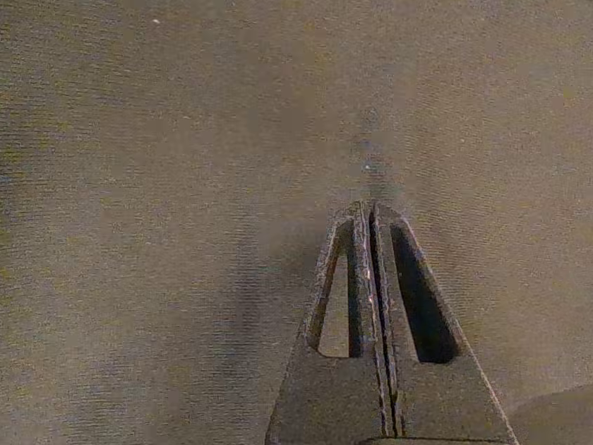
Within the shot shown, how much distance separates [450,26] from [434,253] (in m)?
0.082

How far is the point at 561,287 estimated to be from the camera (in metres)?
0.189

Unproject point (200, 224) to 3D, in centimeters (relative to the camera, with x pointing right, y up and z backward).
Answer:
(-3.0, -0.1, -14.6)

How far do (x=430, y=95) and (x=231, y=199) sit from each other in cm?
8.1

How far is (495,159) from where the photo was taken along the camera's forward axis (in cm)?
17.7

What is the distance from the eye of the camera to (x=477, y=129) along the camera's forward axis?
0.568ft

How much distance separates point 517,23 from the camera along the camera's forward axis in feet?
0.558

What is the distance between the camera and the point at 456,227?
0.170 metres

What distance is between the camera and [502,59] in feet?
0.565

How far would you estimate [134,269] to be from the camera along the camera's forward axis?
0.463ft

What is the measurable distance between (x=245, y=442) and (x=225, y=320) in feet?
0.134

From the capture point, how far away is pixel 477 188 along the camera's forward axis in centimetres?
17.4

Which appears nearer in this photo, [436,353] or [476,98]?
[436,353]

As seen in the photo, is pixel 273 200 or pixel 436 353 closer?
pixel 436 353

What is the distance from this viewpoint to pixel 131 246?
140mm

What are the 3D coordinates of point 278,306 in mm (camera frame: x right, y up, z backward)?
(-6, -28, -152)

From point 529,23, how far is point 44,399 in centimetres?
20.9

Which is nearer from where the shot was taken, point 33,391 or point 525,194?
point 33,391

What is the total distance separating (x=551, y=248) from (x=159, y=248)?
156 millimetres

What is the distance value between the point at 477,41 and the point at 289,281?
0.369 feet

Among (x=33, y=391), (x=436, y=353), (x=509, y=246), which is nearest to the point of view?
(x=436, y=353)

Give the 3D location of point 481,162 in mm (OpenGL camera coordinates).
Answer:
(72, 23, -175)

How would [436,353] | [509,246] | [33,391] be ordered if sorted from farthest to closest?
[509,246], [33,391], [436,353]
